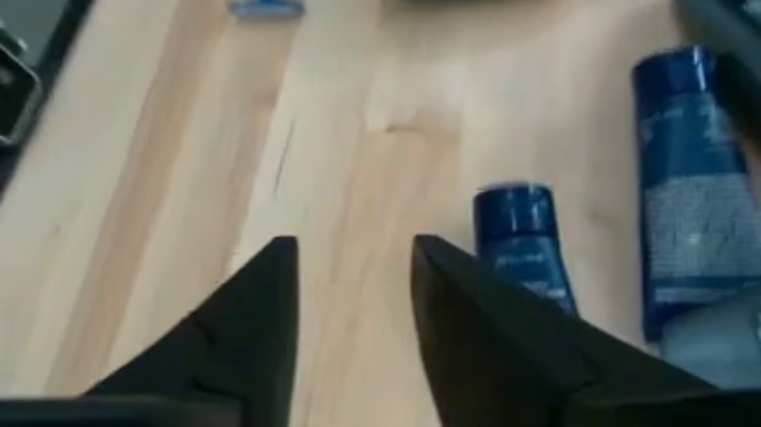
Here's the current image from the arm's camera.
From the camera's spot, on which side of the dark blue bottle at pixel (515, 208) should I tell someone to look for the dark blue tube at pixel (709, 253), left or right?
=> right
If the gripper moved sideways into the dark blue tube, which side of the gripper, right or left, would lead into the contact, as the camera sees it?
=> right
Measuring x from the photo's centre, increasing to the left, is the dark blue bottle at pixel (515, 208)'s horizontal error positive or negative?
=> negative
